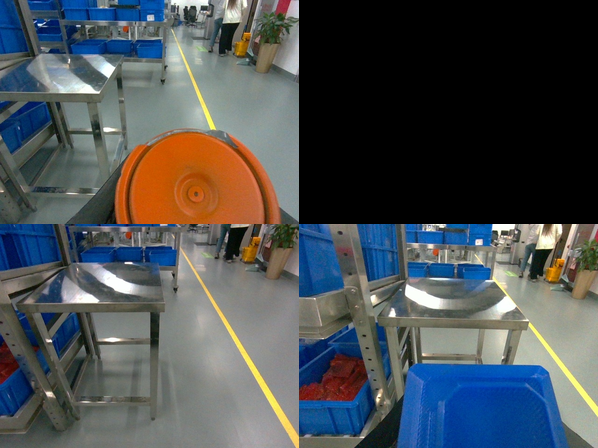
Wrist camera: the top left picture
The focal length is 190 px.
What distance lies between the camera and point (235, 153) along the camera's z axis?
0.069 meters

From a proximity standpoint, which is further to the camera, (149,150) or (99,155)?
(99,155)

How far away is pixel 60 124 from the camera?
144.4 centimetres

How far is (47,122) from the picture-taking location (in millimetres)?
1503

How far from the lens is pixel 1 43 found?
0.995m

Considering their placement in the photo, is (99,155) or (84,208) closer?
(84,208)

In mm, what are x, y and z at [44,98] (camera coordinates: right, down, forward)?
(-404, -68, 694)

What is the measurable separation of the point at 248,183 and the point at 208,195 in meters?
0.015

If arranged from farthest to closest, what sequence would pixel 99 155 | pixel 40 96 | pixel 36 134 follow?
pixel 36 134 → pixel 99 155 → pixel 40 96

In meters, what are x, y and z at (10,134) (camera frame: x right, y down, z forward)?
(-0.815, 0.102, 1.067)

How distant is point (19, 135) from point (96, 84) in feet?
2.454

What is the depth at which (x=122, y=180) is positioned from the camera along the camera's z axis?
0.071 m

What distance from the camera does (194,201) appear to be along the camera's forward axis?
0.070 meters

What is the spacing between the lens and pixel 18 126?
1.161 metres

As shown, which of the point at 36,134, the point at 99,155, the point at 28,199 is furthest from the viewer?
the point at 36,134

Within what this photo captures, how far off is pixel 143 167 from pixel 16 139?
1.317 m

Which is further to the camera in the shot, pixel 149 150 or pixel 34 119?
pixel 34 119

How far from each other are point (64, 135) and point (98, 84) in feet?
3.138

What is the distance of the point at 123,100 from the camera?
4.394 ft

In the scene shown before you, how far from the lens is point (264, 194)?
0.065 meters

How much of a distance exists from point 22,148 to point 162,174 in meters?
1.339

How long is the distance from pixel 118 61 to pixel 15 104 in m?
0.567

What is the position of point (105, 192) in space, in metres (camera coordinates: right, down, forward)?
(-0.018, 0.029, 0.072)
